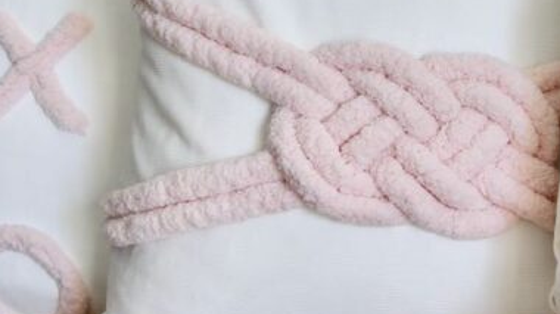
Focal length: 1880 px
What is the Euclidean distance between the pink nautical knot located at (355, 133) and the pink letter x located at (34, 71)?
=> 37 cm.
